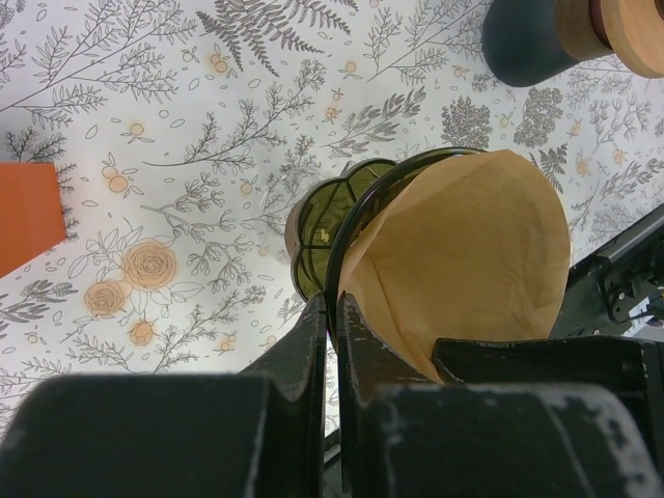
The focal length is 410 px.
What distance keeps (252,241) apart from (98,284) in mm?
121

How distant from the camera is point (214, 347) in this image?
0.348 meters

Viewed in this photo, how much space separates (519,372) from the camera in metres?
0.167

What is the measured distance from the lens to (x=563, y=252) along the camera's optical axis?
175 mm

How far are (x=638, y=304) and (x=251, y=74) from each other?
0.551 metres

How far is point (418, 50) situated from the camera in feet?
1.180

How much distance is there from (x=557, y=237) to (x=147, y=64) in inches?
11.38

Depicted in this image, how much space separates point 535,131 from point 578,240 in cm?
14.5

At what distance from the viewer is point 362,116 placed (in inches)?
13.92

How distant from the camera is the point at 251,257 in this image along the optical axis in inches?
13.55

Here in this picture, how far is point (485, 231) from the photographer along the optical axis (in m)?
0.188

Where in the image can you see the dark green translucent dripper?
(316, 223)

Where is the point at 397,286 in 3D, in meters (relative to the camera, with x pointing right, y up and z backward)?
(0.029, -0.018, -0.196)

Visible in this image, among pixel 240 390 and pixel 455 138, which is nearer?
pixel 240 390

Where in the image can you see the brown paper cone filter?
(467, 249)

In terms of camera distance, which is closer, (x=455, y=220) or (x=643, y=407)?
(x=643, y=407)

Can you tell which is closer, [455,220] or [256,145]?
[455,220]

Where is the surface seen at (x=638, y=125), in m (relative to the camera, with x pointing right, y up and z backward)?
(0.352, 0.147, -0.472)

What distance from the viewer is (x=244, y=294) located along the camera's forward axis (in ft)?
1.142
